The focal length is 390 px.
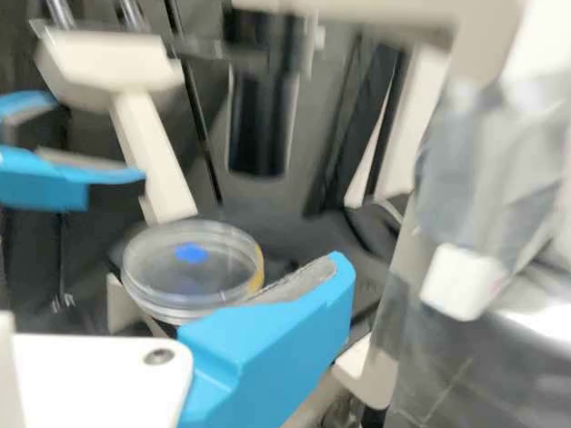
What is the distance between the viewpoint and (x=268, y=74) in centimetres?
23.9

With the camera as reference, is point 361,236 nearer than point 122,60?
No

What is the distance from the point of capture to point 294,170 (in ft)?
3.602

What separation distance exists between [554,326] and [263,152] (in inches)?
7.11

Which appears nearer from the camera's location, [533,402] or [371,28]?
[533,402]

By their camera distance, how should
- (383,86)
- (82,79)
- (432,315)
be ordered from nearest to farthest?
(432,315)
(82,79)
(383,86)

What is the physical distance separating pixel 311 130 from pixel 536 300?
3.102 ft

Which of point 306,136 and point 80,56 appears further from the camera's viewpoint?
point 306,136

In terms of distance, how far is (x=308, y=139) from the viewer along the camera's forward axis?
107.5cm

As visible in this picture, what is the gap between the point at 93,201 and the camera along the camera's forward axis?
0.308 metres

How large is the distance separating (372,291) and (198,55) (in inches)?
7.97

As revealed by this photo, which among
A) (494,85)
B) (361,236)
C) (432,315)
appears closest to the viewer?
(494,85)

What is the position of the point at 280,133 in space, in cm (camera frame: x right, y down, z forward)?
(-0.3, -5.3, 26.0)

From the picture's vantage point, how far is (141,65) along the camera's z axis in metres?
0.410

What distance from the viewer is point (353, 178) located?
1.132m

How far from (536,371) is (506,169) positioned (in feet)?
0.252

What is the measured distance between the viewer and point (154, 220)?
0.379m

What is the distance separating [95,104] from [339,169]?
2.679 feet

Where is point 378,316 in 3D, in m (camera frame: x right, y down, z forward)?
(0.050, 0.055, 0.213)

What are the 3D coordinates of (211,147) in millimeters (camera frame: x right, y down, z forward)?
(-135, -121, 721)

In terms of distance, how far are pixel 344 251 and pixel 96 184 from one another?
20.6cm

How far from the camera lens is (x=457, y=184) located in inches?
5.97

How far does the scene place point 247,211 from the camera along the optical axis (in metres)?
0.397
